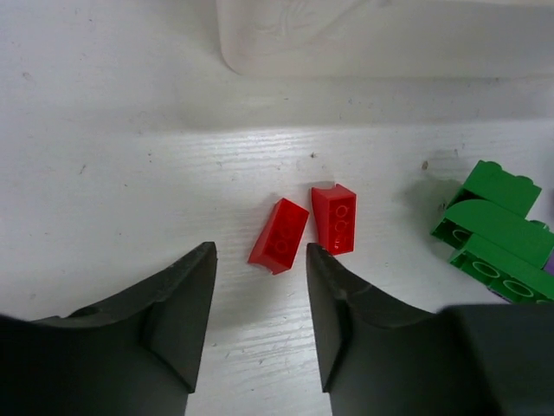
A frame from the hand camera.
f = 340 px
> Depth of pixel (353, 76) from the viewer? Tell me briefly.
Approximately 18.4 centimetres.
> Am I right that pixel (330, 65) is closer to the camera than pixel (206, 246), or not? Return a boolean.
False
> what is distance between pixel (370, 184) and pixel (330, 65)
Answer in a sentence.
They're about 6.6 centimetres apart.
> How much further from the lens than pixel (357, 33) is pixel (526, 285)? Tell me briefly.
About 2.7 centimetres.
> What is the Euclidean distance between pixel (357, 33) and pixel (206, 246)? Tell me briefly.
Somewhere around 10.2 centimetres.
